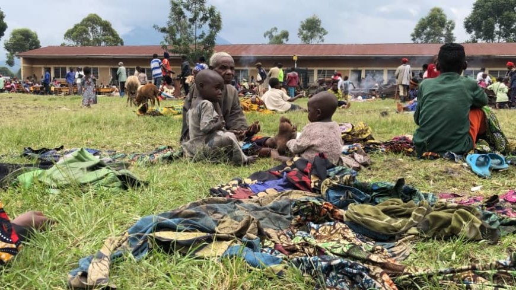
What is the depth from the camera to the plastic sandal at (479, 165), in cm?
369.7
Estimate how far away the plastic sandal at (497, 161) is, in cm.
370.9
